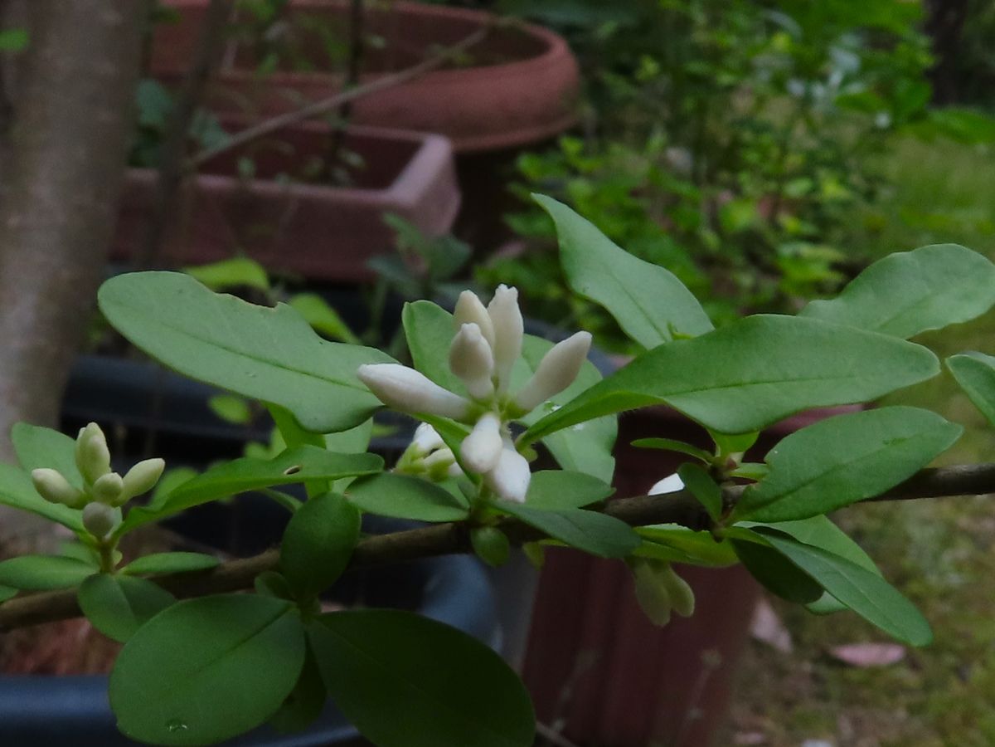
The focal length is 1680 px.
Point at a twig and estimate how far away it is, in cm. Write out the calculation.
Location: (342, 99)
Edges: (186, 164), (499, 21)
Span in the image = √((499 − 186)² + (164 − 21)²) = 344 px
Actual span ≈ 23.0 cm
Depth = focal length × actual span ÷ span in the image = 1680 × 23.0 ÷ 344 = 112.3 cm
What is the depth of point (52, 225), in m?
0.82
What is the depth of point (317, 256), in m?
1.25
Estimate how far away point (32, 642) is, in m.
0.77
